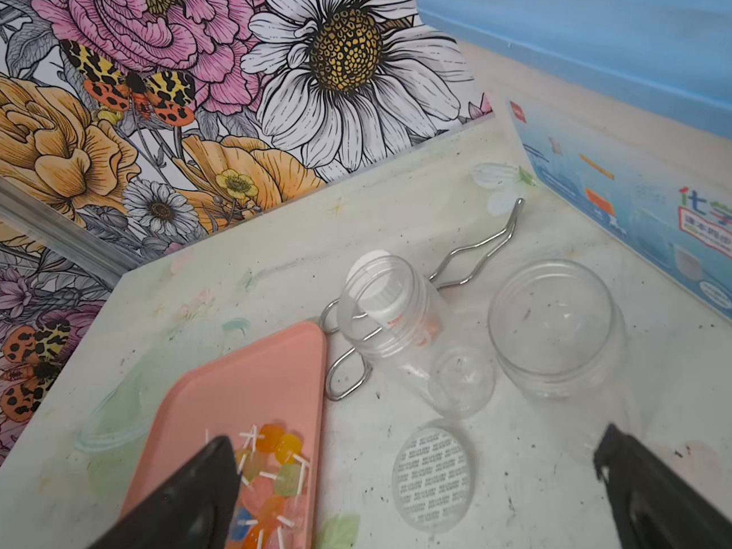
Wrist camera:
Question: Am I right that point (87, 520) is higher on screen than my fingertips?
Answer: no

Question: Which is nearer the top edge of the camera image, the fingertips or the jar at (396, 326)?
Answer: the jar at (396, 326)

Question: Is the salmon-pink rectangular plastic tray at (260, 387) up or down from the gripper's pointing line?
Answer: down

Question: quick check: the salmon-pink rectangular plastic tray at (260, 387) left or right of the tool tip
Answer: left

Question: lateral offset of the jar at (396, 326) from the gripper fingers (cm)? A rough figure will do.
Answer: left: 2

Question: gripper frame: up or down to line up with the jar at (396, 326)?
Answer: down

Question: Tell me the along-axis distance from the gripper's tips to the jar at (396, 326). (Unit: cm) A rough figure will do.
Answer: 17

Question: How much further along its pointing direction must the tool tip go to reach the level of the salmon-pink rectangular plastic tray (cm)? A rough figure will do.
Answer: 21

